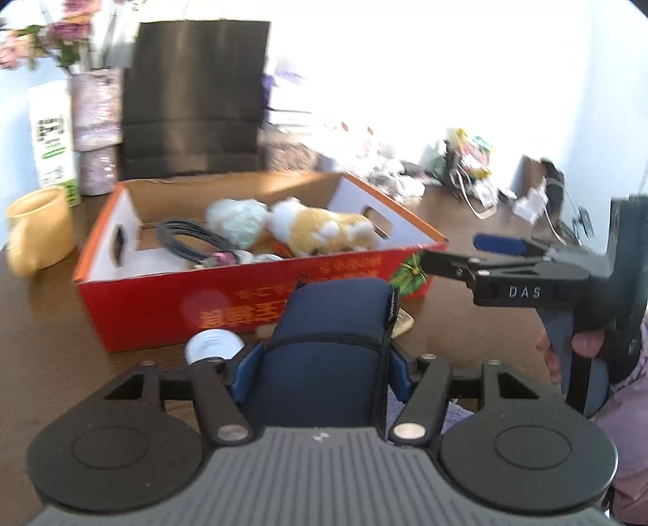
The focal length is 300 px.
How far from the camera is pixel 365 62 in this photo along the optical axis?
605 millimetres

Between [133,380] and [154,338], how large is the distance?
0.467ft

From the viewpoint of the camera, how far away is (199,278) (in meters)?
0.190

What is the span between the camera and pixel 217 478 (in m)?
0.043

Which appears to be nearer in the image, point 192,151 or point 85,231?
point 85,231

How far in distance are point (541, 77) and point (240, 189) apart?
1284 mm

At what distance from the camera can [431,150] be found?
31.79 inches

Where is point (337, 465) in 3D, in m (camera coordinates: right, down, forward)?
(0.003, 0.037, 0.049)

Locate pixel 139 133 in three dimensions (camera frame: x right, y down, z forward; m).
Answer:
(-0.327, -0.244, 0.430)

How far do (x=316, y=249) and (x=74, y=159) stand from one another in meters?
0.508

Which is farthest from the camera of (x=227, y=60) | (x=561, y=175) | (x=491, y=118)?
(x=561, y=175)

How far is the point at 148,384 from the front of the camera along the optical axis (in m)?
0.076

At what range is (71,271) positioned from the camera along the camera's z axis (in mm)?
263

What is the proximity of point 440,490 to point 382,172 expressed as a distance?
30.53 inches

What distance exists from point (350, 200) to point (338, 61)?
41.3 centimetres

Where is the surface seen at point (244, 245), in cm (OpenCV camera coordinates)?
(-8.6, -2.7, 32.9)

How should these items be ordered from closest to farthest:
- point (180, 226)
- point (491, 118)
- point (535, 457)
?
point (535, 457) → point (180, 226) → point (491, 118)

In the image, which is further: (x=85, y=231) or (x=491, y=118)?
(x=491, y=118)

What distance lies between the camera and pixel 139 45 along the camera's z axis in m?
0.340

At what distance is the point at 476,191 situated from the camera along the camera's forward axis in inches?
29.38

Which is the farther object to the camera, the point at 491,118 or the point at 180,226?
the point at 491,118

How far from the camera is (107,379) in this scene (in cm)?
17.3

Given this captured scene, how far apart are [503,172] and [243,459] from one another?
1251 millimetres
